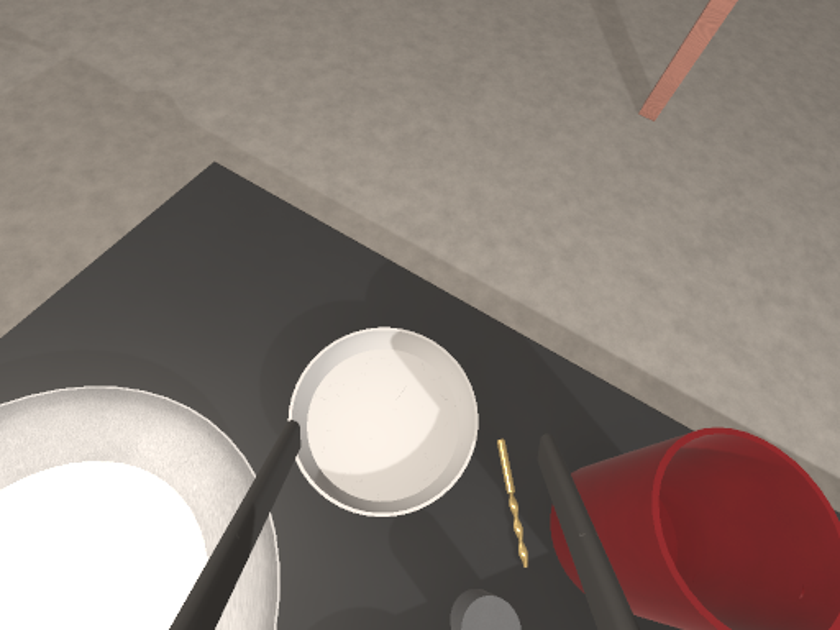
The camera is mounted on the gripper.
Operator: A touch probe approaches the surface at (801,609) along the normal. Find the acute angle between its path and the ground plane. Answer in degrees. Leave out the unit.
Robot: 0
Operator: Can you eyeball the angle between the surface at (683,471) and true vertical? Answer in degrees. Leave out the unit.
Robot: 0
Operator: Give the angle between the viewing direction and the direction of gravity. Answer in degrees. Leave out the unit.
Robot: 28
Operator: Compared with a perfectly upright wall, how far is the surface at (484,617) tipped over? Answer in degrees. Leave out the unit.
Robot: 90
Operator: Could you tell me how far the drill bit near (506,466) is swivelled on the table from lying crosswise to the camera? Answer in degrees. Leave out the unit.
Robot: 83
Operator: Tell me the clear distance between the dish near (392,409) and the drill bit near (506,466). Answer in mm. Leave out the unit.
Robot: 24
